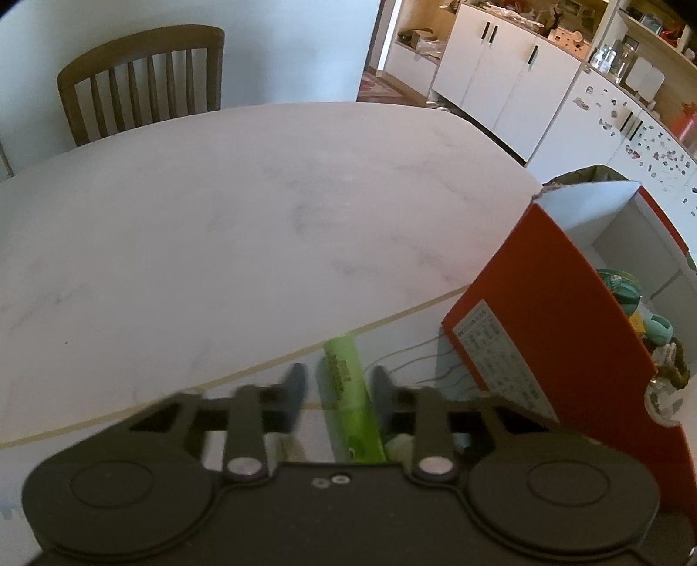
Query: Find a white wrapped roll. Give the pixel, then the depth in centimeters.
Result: I can't answer that: there isn't a white wrapped roll in the photo.
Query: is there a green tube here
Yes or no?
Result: Yes.
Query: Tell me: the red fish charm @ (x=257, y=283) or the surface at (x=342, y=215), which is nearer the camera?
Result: I can't spot any red fish charm.
